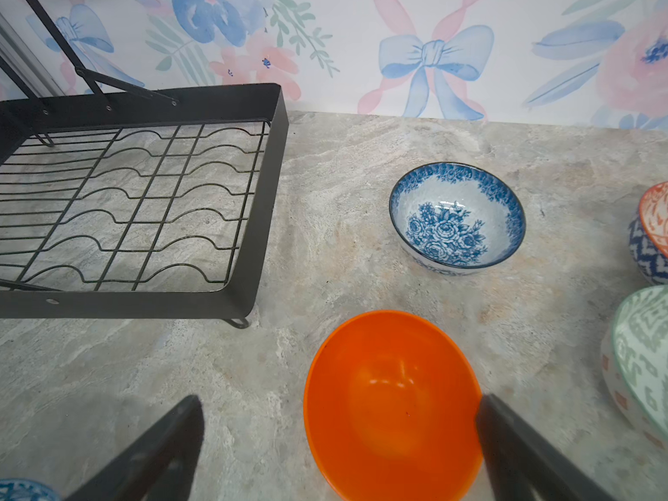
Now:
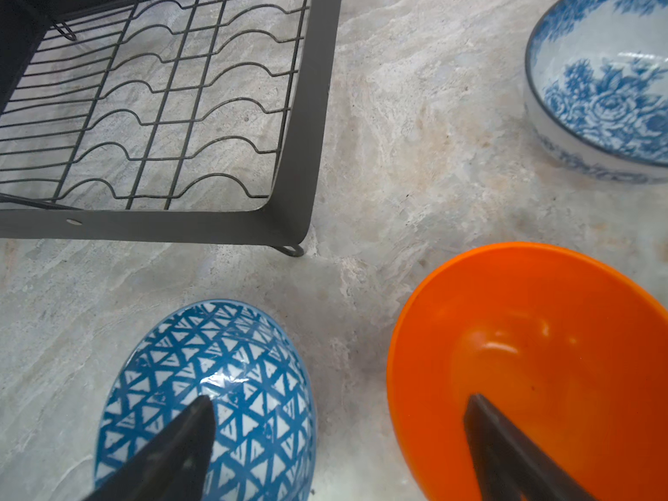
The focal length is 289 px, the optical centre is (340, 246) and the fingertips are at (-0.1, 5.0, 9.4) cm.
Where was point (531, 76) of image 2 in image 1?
[392, 213]
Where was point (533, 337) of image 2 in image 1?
[399, 373]
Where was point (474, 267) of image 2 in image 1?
[358, 327]
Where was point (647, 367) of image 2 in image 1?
[454, 383]
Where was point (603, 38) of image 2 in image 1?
[436, 192]
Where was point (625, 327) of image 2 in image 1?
[442, 359]
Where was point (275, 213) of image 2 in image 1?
[233, 293]
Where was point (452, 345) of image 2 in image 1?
[348, 382]
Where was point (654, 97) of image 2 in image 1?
[466, 226]
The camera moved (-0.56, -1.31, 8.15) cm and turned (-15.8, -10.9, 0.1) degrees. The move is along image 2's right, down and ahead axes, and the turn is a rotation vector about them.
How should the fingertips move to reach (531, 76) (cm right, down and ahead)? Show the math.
Match in image 1: (392, 213)
Lens distortion: small
Without the rotation = (392, 213) rotated by (15.8, 10.9, -0.1) degrees = (458, 122)
Shift in x = 458 - 531 = -73 px
Pixels from centre = 458 - 340 = 118 px
Depth = (focal length · move right - pixels from centre · move ahead) / shift = (289 · (-0.56) - 118 · 8.15) / (-73) = (-161.84 - 961.7) / (-73) = -1123.54 / (-73) = 15.4 cm
Right of the camera ≈ 10.3 cm
Down from the camera ≈ -8.6 cm
Offset = (right, down, depth) - fingertips = (10.3, -8.6, 15.4) - (-0.1, 5.0, 9.4) = (10.4, -13.6, 6.0) cm
Would closing now pinch that exact spot? no
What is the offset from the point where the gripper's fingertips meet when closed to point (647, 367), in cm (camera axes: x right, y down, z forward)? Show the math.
Match in image 1: (454, 383)
Lens distortion: small
Without the rotation = (454, 383) rotated by (15.8, 10.9, -0.1) degrees = (510, 302)
Shift in x = 510 - 647 = -137 px
Pixels from centre = 510 - 340 = 170 px
Depth = (focal length · move right - pixels from centre · move ahead) / shift = (289 · (-0.56) - 170 · 8.15) / (-137) = (-161.84 - 1385.5) / (-137) = -1547.34 / (-137) = 11.3 cm
Right of the camera ≈ 12.1 cm
Down from the camera ≈ 4.4 cm
Offset = (right, down, depth) - fingertips = (12.1, 4.4, 11.3) - (-0.1, 5.0, 9.4) = (12.2, -0.6, 1.9) cm
Would closing now pinch that exact spot? no
